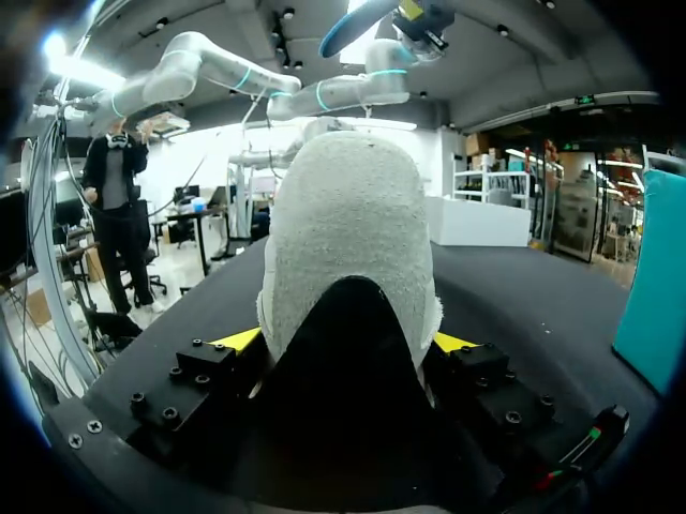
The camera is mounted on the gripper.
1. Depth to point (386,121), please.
around 4.24 m
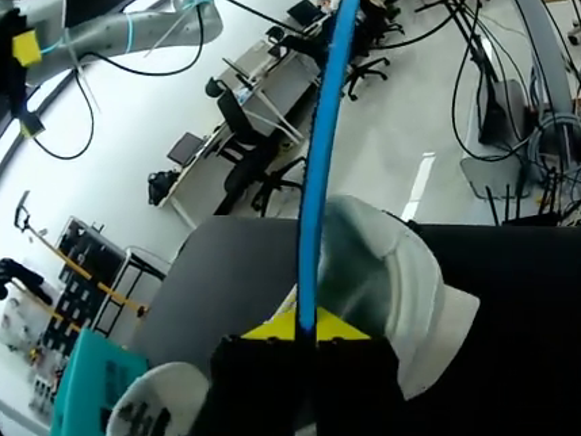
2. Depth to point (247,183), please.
around 2.19 m
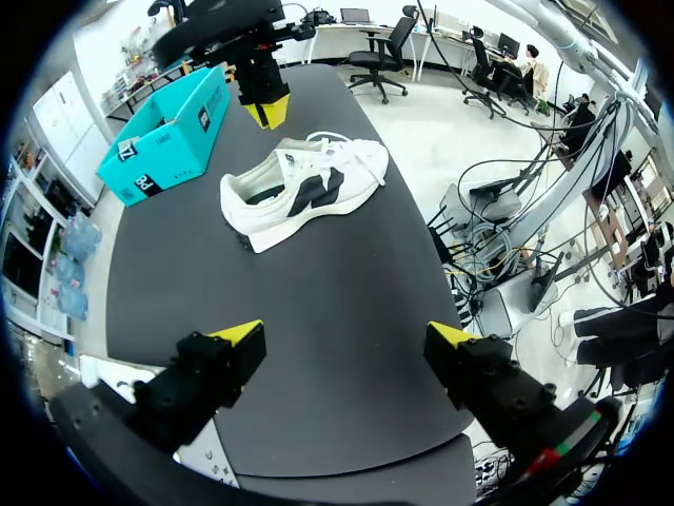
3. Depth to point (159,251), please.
around 0.33 m
